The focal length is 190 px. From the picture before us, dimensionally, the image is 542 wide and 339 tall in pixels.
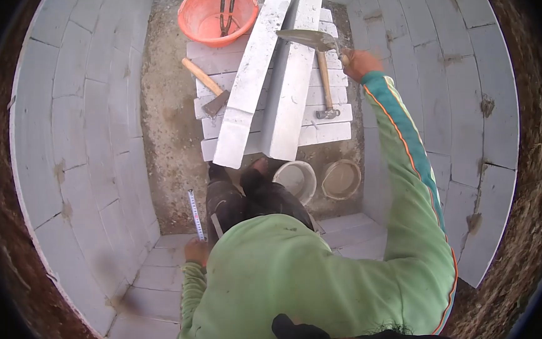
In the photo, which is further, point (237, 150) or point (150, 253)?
point (150, 253)

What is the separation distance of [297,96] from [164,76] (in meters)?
1.044

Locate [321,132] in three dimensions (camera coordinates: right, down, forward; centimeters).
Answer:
(19.5, -14.3, 72.2)

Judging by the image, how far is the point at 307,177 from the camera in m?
1.260

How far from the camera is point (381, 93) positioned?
1.155 feet

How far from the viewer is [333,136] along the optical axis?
0.739 meters

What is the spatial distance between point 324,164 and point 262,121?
830 mm

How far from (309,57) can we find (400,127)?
306 mm

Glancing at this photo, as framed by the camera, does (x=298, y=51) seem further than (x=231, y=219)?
No

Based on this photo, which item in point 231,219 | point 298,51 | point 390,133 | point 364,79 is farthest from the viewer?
point 231,219

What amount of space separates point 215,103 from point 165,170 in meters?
0.805

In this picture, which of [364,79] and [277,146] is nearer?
[364,79]

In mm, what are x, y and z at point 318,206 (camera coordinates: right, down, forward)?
(359, 284, 1409)

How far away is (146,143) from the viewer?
3.547ft

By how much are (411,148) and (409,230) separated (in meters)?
0.159

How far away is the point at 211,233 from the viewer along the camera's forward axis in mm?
544

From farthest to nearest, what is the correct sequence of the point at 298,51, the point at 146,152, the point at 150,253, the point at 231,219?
the point at 146,152 > the point at 150,253 > the point at 231,219 > the point at 298,51

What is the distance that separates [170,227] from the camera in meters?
1.224

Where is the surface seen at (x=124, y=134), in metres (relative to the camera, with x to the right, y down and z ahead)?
(-0.821, -0.185, 0.832)

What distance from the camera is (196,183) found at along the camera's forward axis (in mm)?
1195

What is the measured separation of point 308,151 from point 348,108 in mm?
605

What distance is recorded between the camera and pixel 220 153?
18.49 inches

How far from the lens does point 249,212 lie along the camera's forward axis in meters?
0.564
